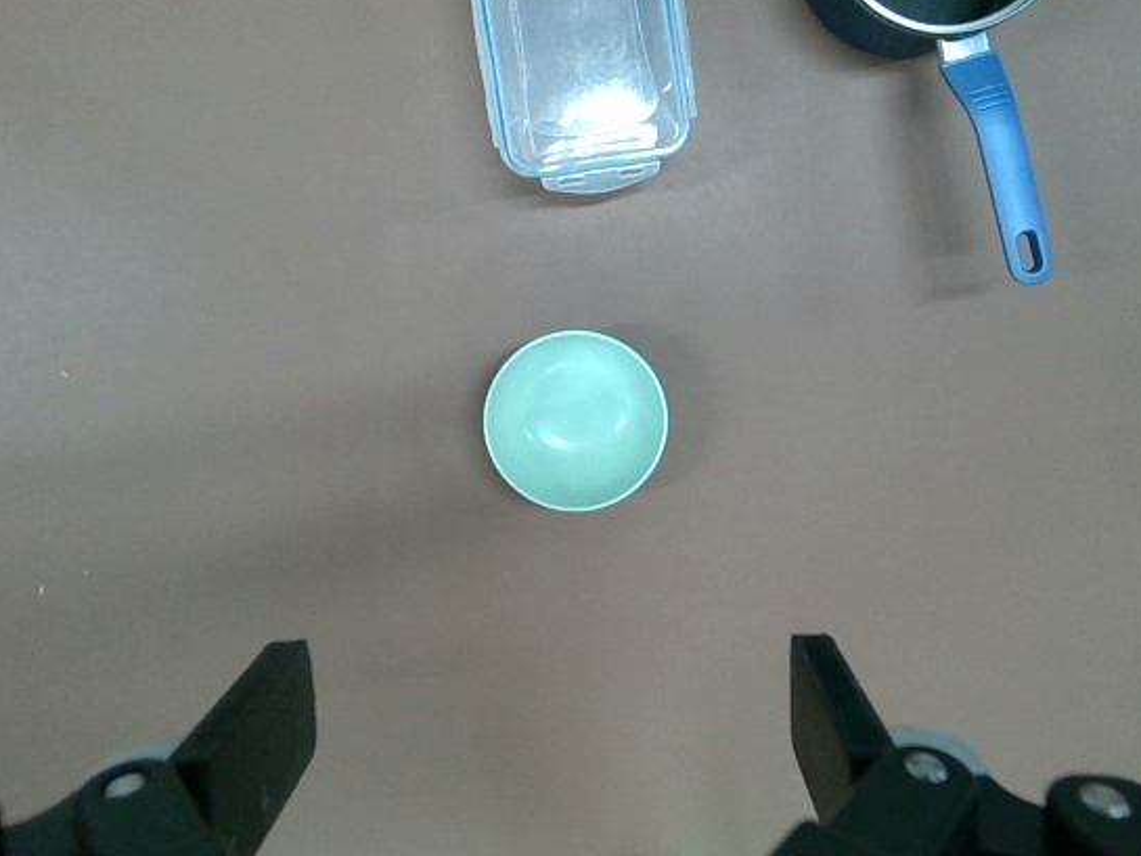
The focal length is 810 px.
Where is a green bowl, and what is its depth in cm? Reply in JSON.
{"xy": [574, 404], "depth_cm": 62.6}
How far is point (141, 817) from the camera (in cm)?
9.7
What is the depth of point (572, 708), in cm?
65.9
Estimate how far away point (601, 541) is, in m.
0.646
